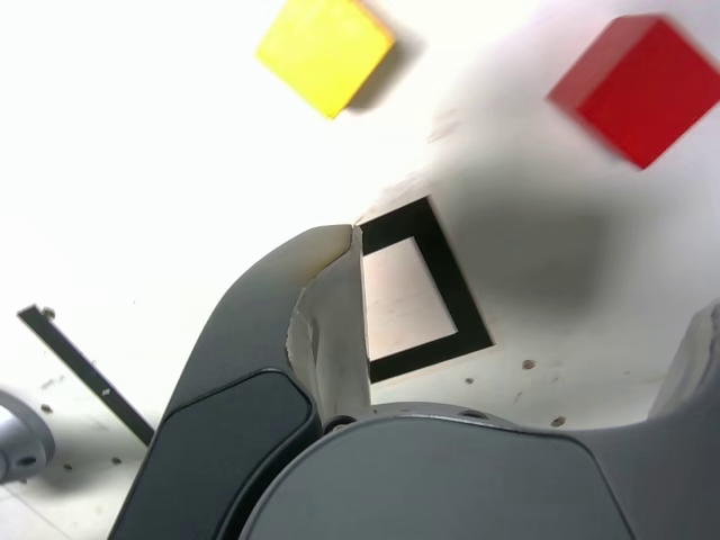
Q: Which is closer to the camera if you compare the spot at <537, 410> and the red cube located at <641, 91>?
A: red cube located at <641, 91>
